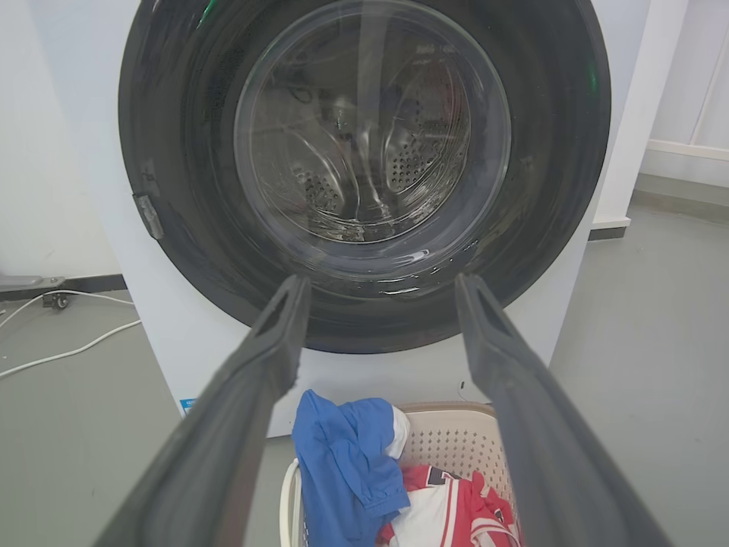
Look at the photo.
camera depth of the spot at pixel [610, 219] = 4.0 ft
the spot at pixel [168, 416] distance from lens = 2.4 ft
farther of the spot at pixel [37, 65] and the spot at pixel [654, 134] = The spot at pixel [654, 134]
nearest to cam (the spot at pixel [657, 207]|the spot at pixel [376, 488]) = The spot at pixel [376, 488]
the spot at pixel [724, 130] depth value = 4.5 ft
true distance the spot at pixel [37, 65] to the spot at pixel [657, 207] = 6.7 ft
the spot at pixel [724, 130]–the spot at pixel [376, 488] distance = 6.3 ft
